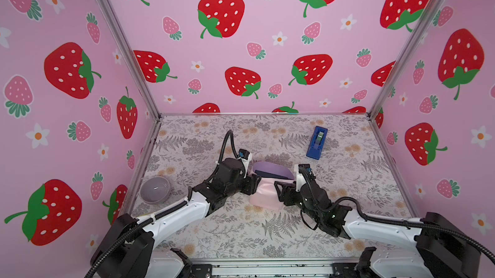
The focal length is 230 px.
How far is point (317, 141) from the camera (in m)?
1.056
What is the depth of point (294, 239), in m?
0.833
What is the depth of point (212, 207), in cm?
61.4
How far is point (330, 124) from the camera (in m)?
1.202
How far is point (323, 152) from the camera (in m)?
1.086
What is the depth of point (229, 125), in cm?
119.4
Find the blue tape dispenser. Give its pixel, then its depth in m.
(316, 143), 1.045 m
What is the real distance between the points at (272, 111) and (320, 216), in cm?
72.0
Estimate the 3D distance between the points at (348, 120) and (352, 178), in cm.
36.3
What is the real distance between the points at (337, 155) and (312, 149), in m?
0.144
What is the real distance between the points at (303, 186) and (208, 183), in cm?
28.1
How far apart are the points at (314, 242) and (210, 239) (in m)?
0.383
